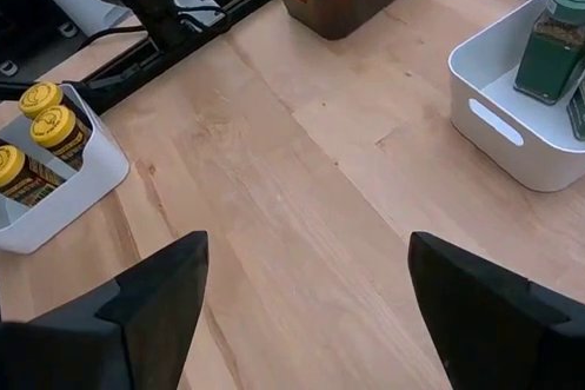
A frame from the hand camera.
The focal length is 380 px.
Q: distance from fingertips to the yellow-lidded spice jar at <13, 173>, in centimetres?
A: 40.9 cm
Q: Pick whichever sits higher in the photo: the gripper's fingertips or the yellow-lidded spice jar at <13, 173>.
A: the yellow-lidded spice jar at <13, 173>
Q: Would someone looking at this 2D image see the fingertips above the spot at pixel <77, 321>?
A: yes
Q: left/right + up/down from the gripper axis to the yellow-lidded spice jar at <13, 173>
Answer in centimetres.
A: left 28.5 cm / down 8.0 cm
